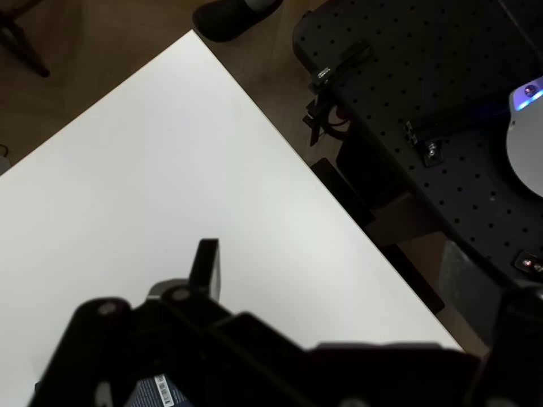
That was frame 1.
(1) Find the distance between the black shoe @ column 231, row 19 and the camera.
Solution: 48.9 inches
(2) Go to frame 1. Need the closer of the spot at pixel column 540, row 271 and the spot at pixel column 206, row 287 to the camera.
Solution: the spot at pixel column 206, row 287
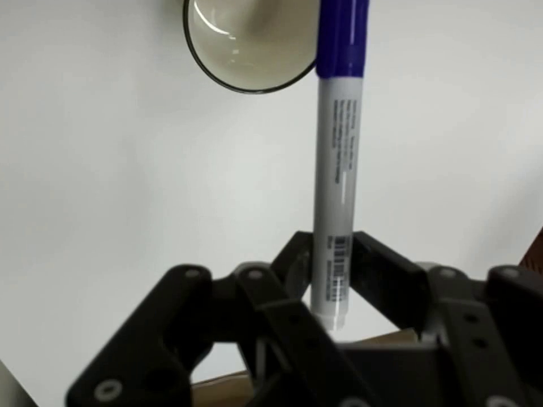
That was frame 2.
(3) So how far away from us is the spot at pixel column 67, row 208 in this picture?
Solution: 15.8 inches
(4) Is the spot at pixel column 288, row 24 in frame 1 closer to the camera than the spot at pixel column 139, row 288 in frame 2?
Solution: nope
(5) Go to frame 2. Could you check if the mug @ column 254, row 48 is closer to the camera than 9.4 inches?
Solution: nope
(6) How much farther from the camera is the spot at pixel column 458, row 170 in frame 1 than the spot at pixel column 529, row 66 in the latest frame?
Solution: 5.2 inches
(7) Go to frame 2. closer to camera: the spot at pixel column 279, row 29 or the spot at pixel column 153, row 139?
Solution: the spot at pixel column 279, row 29
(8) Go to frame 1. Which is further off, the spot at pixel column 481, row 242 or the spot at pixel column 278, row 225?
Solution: the spot at pixel column 278, row 225
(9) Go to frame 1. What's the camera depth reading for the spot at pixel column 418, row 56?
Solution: 24.1 inches
